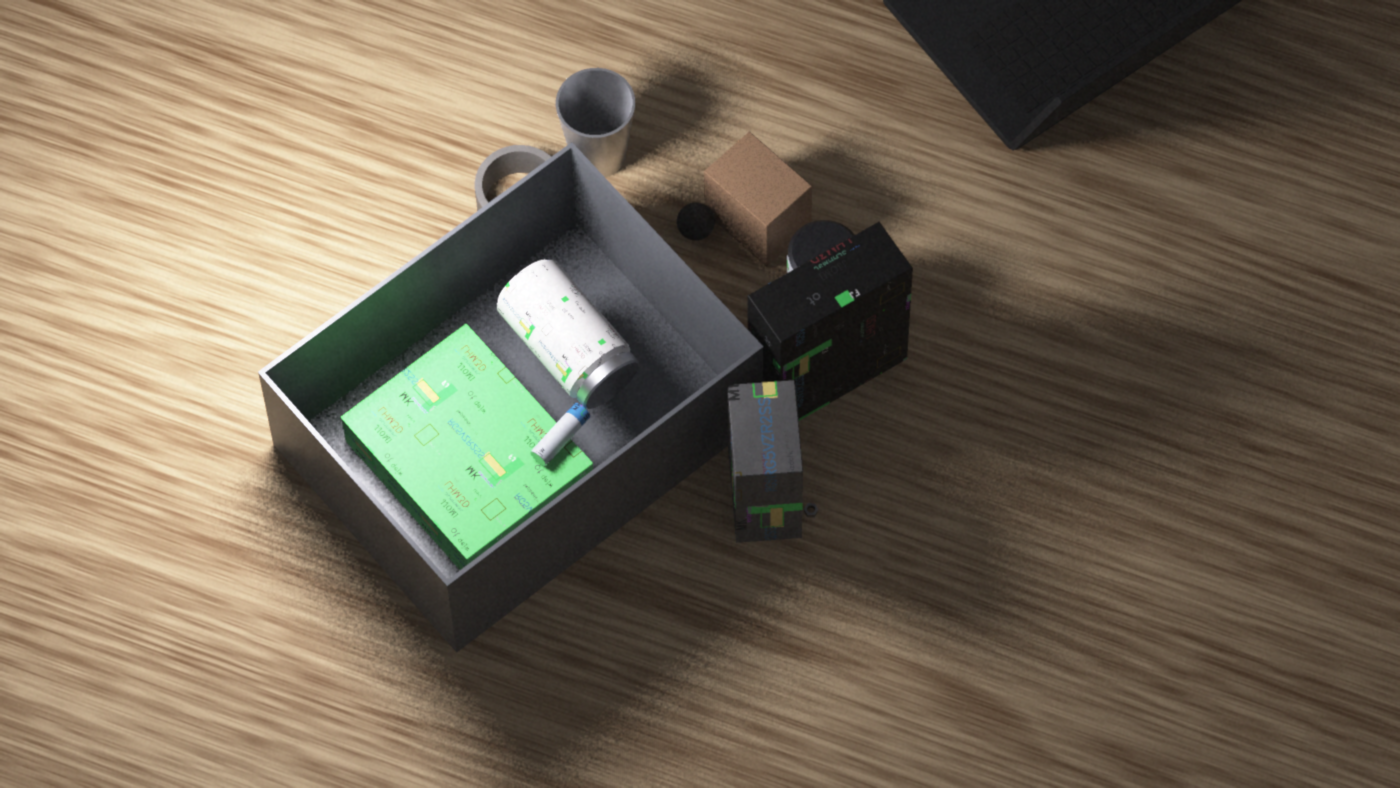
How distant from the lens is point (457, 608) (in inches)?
192.87

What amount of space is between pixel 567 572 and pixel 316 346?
1.117 feet

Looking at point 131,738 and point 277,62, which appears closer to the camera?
point 131,738

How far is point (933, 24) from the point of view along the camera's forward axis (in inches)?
207.75

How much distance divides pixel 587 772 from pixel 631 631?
0.156 m

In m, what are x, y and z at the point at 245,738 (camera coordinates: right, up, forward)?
(-0.451, -0.342, 4.951)

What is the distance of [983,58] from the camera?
5258 millimetres

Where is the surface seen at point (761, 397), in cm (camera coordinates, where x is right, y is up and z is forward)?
(6.1, -0.3, 492.6)

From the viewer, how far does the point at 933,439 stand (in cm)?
508.3

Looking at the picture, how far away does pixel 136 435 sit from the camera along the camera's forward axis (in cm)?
509.4

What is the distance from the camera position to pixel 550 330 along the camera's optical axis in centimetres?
499.3

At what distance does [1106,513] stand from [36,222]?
3.780ft

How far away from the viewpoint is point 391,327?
16.614 feet

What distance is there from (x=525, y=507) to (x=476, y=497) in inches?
1.99

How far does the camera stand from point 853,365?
5.054 meters

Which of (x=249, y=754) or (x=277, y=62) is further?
(x=277, y=62)

